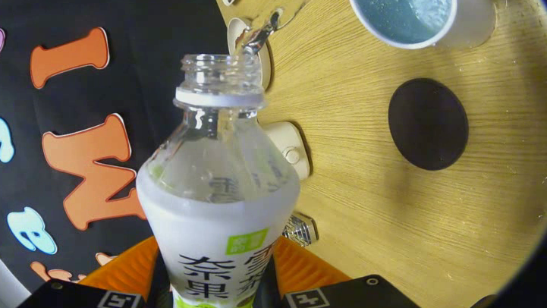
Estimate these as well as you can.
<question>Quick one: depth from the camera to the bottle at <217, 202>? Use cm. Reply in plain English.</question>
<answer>That's 7.5 cm.</answer>
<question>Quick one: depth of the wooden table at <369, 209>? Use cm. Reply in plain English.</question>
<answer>That's 36.4 cm.</answer>
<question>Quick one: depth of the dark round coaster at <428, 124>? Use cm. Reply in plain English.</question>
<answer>That's 22.8 cm.</answer>
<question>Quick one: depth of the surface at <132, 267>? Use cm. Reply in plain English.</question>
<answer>That's 9.3 cm.</answer>
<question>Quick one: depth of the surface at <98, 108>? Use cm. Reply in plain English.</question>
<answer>That's 56.8 cm.</answer>
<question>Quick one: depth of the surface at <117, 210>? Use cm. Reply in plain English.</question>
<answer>That's 62.1 cm.</answer>
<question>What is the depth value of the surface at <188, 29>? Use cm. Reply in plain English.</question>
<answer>I'd say 63.0 cm.</answer>
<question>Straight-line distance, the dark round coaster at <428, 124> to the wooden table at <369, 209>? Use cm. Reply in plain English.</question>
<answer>Straight line: 18.9 cm.</answer>
